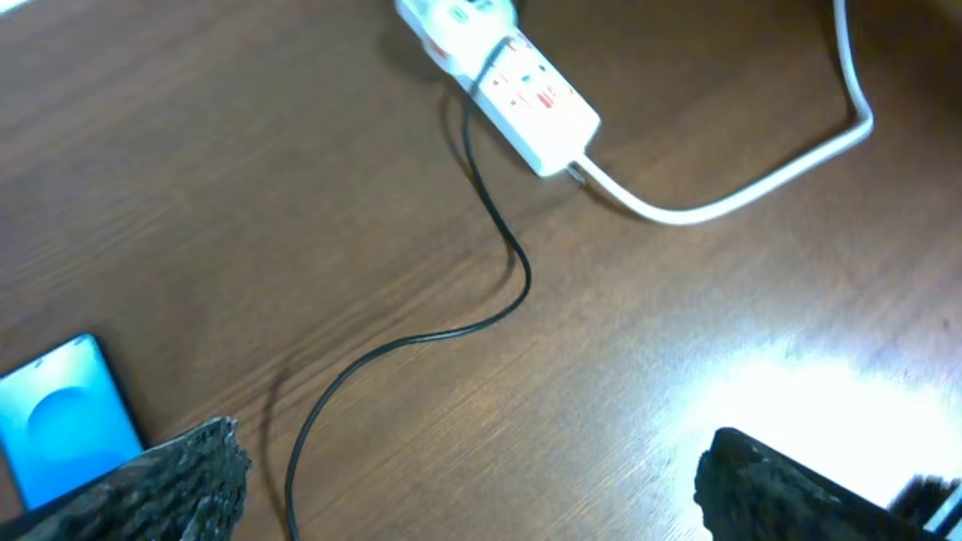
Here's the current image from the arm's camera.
Checking alignment with the phone: does the arm go left or right?
left
Along the gripper's pointing direction, how far is the fingertip plane from the phone in m?
0.169 metres
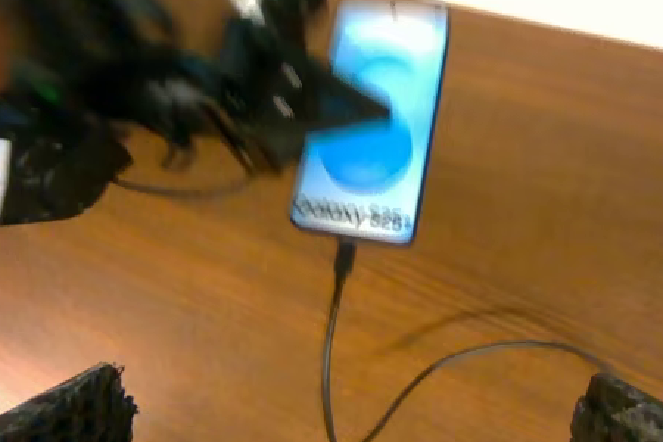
Along the gripper's pointing direction, how far is the fingertip plane from the phone in m?
0.197 metres
